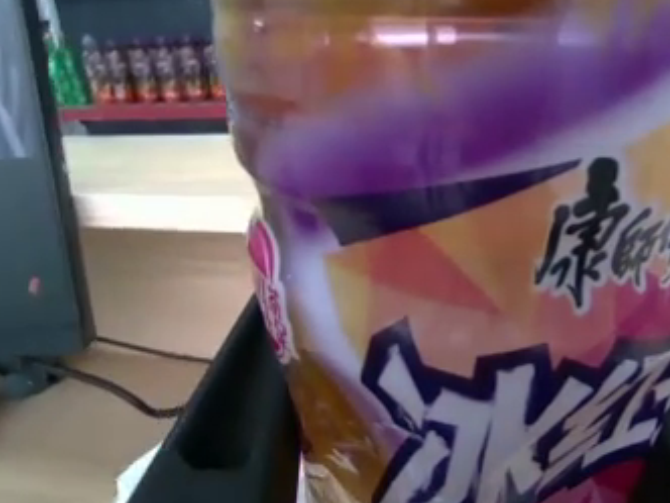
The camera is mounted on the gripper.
Input: Looking at this photo, what's the depth of the point at (440,419), in centimeters? A rough figure will do.
Output: Close to 7 centimeters.
Input: Range to the point at (438,417), in centimeters? A rough figure will do.
Output: Around 7 centimeters.
Input: what is distance of the point at (194,318) to the camera
Use centimeters. A rough figure will do.
Output: Around 51 centimeters.
